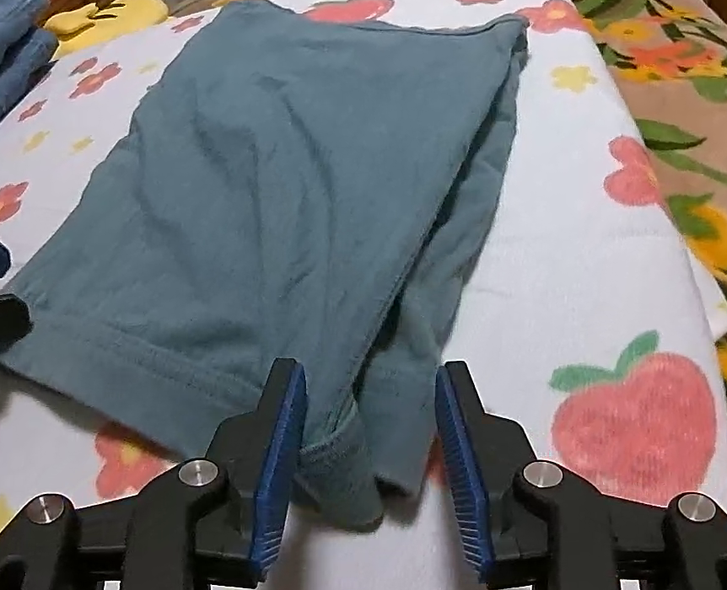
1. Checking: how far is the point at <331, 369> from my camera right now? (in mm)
It's roughly 127 millimetres from the lens.
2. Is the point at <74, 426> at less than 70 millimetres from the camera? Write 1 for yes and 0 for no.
0
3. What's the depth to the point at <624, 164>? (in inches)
It's about 6.7 inches away.
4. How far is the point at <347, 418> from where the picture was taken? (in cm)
Around 11.6 centimetres.
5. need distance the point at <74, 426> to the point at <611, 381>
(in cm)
About 15.6 centimetres.
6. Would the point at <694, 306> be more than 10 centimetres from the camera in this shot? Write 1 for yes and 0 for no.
1
